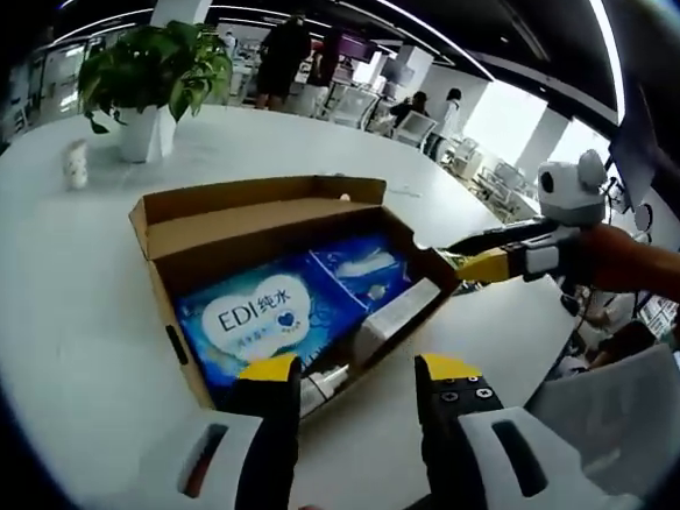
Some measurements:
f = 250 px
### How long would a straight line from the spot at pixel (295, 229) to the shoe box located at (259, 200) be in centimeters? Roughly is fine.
14 centimeters

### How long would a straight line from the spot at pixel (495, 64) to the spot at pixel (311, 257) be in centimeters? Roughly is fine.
596 centimeters

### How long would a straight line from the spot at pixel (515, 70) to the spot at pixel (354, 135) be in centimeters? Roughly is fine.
496 centimeters

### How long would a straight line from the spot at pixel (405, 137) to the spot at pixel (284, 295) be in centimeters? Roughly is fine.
316 centimeters

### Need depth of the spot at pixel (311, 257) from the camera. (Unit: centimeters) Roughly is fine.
27 centimeters

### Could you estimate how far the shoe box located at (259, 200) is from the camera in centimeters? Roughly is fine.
35 centimeters

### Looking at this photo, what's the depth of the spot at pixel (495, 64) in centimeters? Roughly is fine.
322 centimeters

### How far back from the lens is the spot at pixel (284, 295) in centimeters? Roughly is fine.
24 centimeters

